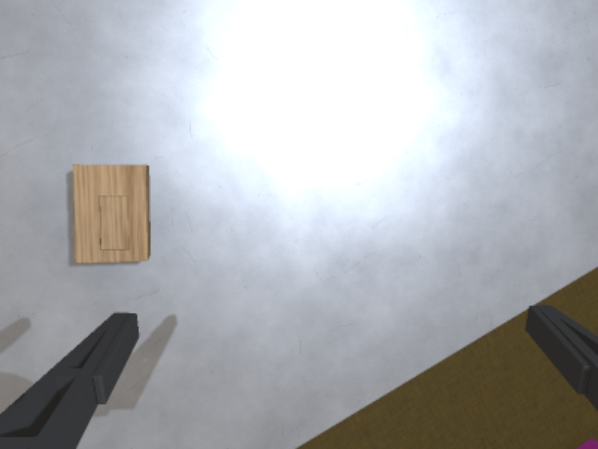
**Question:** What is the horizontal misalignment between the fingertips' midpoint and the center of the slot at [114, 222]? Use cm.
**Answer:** 9.2 cm

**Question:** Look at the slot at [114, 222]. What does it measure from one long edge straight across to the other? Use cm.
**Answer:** 2.1 cm

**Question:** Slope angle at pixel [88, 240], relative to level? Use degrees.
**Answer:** 0 degrees

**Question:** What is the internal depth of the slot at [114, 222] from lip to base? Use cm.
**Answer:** 0.4 cm

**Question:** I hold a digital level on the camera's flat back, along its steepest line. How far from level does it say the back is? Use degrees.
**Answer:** 14 degrees

